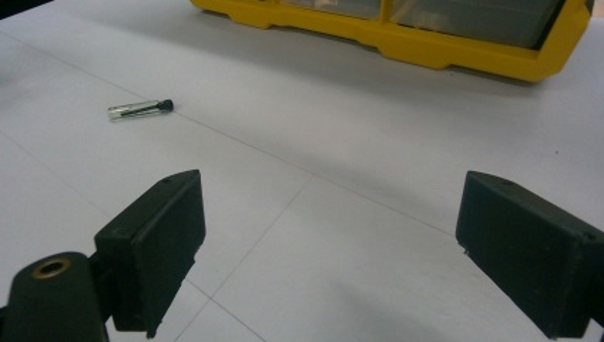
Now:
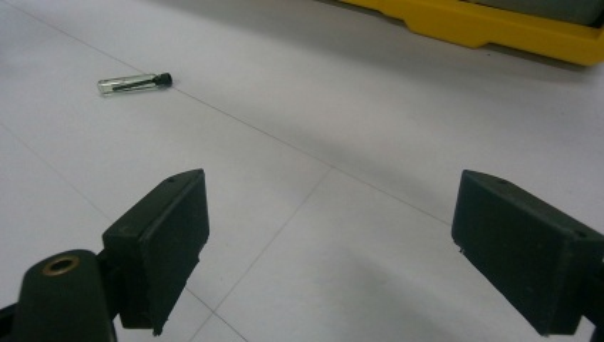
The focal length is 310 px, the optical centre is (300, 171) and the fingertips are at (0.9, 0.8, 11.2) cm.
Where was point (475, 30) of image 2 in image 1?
[438, 55]
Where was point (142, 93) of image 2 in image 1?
[147, 118]
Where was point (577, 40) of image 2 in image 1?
[523, 61]
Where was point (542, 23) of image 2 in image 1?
[492, 47]
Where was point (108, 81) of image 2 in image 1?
[117, 108]
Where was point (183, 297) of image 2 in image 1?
[177, 298]
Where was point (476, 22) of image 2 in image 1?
[438, 47]
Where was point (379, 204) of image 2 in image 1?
[357, 206]
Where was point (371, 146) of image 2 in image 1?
[348, 156]
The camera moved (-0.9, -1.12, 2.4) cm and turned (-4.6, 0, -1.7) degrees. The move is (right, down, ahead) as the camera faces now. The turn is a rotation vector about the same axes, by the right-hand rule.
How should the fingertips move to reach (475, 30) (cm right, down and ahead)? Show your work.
Match in image 1: (438, 55)
Lens distortion: small
Without the rotation = (438, 55) rotated by (4.6, 0, 1.7) degrees = (447, 30)
Parallax in x = 447 - 475 = -28 px
Pixels from centre = 447 - 300 = 147 px
Depth = (focal length * move right - pixels from centre * move ahead) / parallax = (310 * (-0.9) - 147 * 2.4) / (-28) = (-279 - 352.8) / (-28) = -631.8 / (-28) = 22.6 cm
Right of the camera: about 12.9 cm
Down from the camera: about -10.4 cm
Offset = (right, down, depth) - fingertips = (12.9, -10.4, 22.6) - (0.9, 0.8, 11.2) = (12.0, -11.2, 11.4) cm
Between the fingers? no
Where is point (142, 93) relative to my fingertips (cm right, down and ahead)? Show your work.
Match in image 1: (147, 118)
Lens distortion: small
Without the rotation = (147, 118) rotated by (4.6, 0, 1.7) degrees = (146, 87)
Parallax in y = 87 - 93 = -6 px, too small to triangulate
Depth by eye: about 22.7 cm
Right of the camera: about -11.7 cm
Down from the camera: about -5.8 cm
Offset = (right, down, depth) - fingertips = (-11.7, -5.8, 22.7) - (0.9, 0.8, 11.2) = (-12.6, -6.6, 11.5) cm
Between the fingers? no
